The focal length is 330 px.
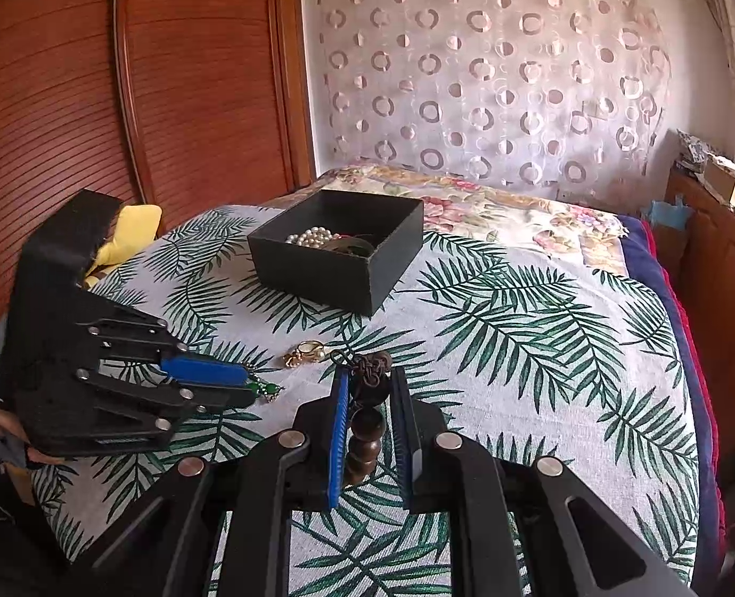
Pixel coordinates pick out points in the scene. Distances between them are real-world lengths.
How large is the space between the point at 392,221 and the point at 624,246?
1.043m

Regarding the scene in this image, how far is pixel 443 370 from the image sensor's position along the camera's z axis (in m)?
0.221

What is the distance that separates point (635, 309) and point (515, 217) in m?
0.944

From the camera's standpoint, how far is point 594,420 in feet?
0.557

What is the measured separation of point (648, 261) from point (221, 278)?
1206 millimetres

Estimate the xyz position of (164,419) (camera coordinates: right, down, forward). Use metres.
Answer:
(-0.101, 0.060, 0.132)

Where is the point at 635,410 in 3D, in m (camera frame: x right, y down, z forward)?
(0.191, 0.081, 0.166)

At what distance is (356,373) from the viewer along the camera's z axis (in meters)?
0.118

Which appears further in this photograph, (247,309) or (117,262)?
(117,262)

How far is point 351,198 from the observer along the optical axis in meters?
0.354

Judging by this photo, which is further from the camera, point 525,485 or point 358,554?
point 358,554

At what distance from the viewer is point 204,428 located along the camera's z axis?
0.626 feet

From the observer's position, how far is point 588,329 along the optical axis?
23.6 centimetres

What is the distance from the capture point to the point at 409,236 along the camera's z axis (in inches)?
11.89

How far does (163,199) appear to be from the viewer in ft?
2.836

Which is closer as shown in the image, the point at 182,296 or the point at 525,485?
the point at 525,485

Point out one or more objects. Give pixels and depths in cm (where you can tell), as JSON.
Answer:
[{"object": "bed", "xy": [531, 310], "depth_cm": 26.2}, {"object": "patterned curtain", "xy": [478, 81], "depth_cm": 156.1}, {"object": "wooden wardrobe", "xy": [105, 97]}]
